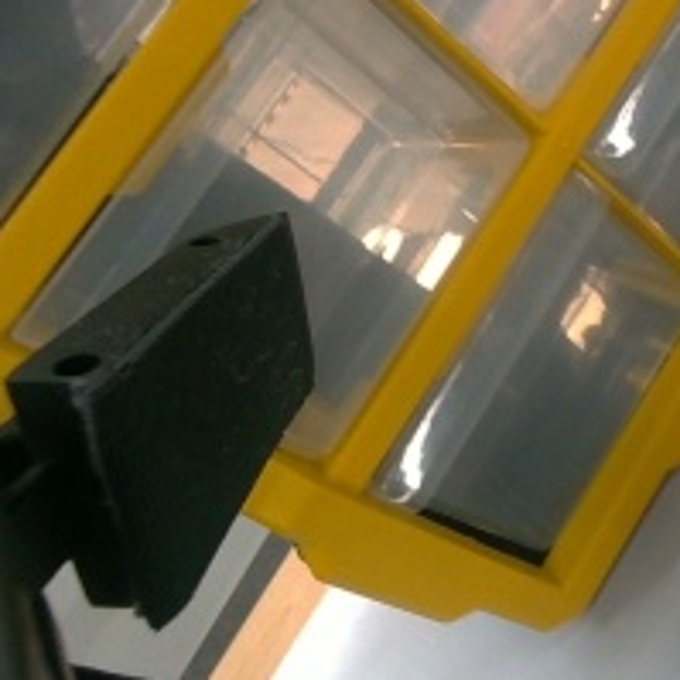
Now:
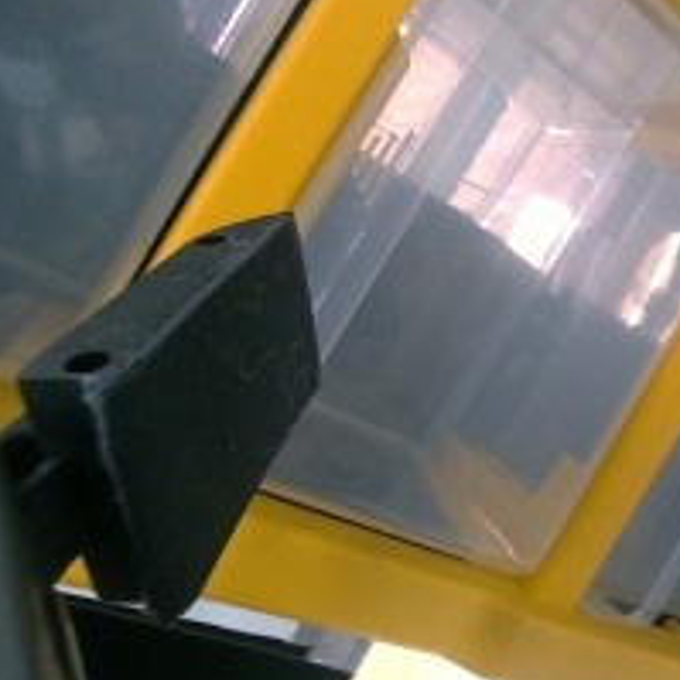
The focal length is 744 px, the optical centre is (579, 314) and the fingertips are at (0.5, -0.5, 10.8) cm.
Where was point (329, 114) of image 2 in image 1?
[165, 101]
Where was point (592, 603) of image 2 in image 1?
[377, 490]
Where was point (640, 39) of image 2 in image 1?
[424, 73]
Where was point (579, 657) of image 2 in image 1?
[363, 528]
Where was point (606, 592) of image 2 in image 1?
[389, 483]
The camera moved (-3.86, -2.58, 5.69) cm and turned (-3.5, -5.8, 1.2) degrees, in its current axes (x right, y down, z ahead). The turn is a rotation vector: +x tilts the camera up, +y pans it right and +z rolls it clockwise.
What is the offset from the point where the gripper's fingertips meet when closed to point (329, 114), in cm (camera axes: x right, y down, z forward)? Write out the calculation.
Same point in image 1: (165, 101)
Lens distortion: small
Without the rotation = (165, 101) rotated by (3.5, 5.8, -1.2) degrees = (248, 71)
Parallax in x = 248 - 329 = -81 px
Pixels from centre = 248 - 579 = -331 px
Depth = (focal length * move right - pixels from centre * move ahead) / parallax = (744 * (-3.86) - (-331) * 5.69) / (-81) = (-2871.84 - (-1883.39)) / (-81) = -988.45 / (-81) = 12.2 cm
Right of the camera = (x - centre x) * depth / focal length = (329 - 579) * 12.2 / 744 = -4.1 cm
Down from the camera = (y - centre y) * depth / focal length = (114 - 314) * 12.2 / 744 = -3.3 cm
From the fingertips = (right, down, depth) - fingertips = (-4.1, -3.3, 12.2) - (0.5, -0.5, 10.8) = (-4.6, -2.8, 1.4) cm
Between the fingers? no
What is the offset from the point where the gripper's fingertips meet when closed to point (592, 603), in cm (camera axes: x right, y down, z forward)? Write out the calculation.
Same point in image 1: (377, 490)
Lens distortion: small
Without the rotation = (377, 490) rotated by (3.5, 5.8, -1.2) degrees = (461, 443)
Parallax in y = 443 - 603 = -160 px
Pixels from centre = 443 - 314 = 129 px
Depth = (focal length * move down - pixels from centre * move ahead) / parallax = (744 * (-2.58) - 129 * 5.69) / (-160) = (-1919.52 - 734.01) / (-160) = -2653.53 / (-160) = 16.6 cm
Right of the camera = (x - centre x) * depth / focal length = (592 - 579) * 16.6 / 744 = 0.3 cm
Down from the camera = (y - centre y) * depth / focal length = (603 - 314) * 16.6 / 744 = 6.4 cm
From the fingertips = (right, down, depth) - fingertips = (0.3, 6.4, 16.6) - (0.5, -0.5, 10.8) = (-0.2, 6.9, 5.8) cm
Between the fingers? no
